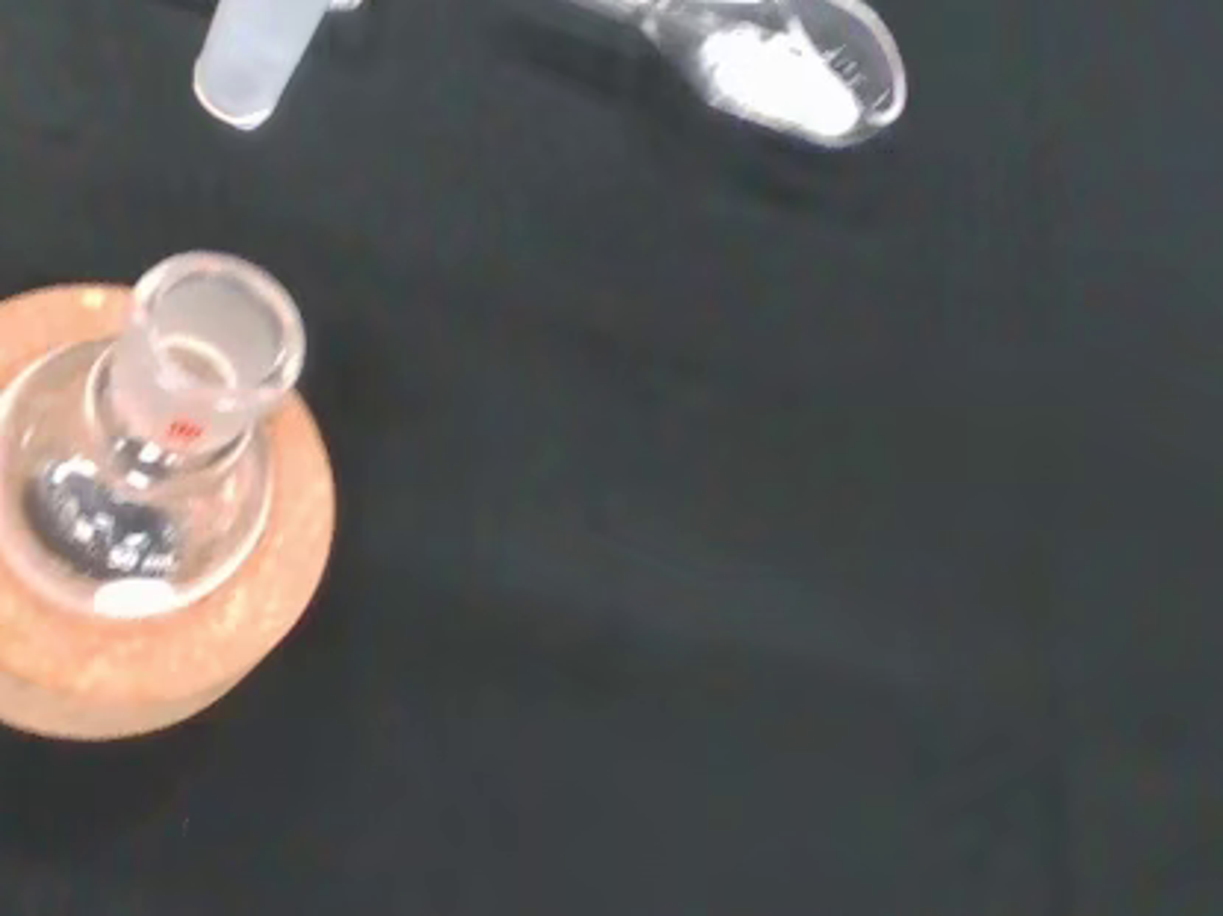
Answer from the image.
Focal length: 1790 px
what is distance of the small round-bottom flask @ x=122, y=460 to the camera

293 millimetres

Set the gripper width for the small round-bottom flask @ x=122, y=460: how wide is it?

46 millimetres

